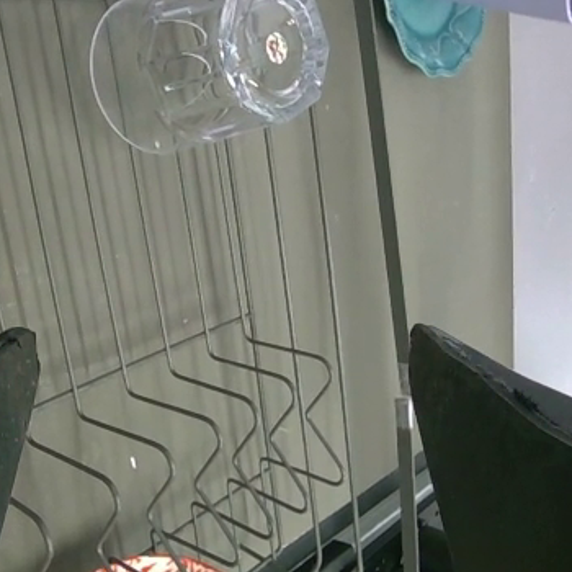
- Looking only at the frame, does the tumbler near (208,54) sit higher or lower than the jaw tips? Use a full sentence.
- In the frame, the tumbler near (208,54) appears higher than the jaw tips.
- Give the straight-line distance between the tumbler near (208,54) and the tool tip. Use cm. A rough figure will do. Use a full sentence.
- Right now, the tumbler near (208,54) is 15cm from the gripper tips.
